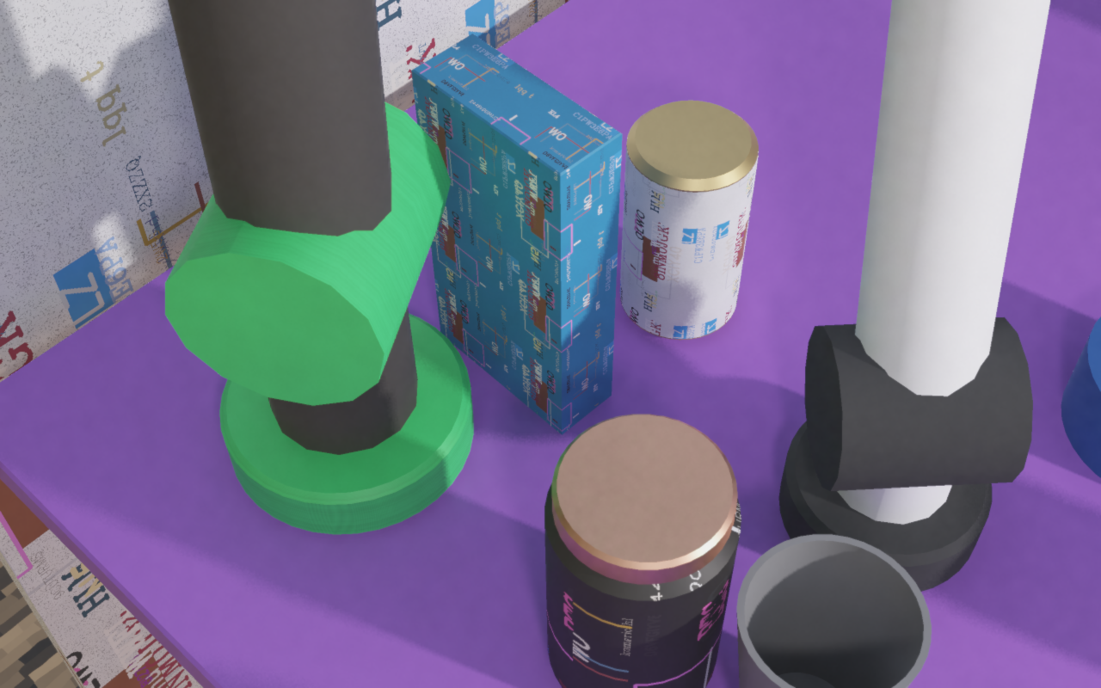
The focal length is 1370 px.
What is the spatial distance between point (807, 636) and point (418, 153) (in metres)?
0.275

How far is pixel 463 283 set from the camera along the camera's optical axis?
0.706 meters

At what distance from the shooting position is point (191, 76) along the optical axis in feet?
1.676

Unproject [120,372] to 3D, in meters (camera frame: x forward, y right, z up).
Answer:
(0.750, -0.235, -0.016)

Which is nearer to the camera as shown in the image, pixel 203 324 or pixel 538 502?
pixel 203 324

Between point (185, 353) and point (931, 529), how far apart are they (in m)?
0.405

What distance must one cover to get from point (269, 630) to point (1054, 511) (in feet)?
1.283

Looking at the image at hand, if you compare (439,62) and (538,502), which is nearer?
(439,62)

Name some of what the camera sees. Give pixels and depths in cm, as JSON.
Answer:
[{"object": "can", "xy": [685, 218], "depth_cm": 68.2}, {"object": "jar", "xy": [639, 555], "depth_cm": 51.6}]

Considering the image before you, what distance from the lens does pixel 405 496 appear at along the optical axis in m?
0.670

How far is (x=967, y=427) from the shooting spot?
584mm

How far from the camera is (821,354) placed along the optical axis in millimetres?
616

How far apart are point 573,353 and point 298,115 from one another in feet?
0.719

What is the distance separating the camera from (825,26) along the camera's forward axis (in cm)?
93.4

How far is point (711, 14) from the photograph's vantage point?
0.944m

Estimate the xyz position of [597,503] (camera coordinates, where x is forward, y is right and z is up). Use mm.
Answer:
(531, 18, -62)

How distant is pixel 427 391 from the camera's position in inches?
27.41

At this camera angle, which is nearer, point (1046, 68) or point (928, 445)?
point (928, 445)
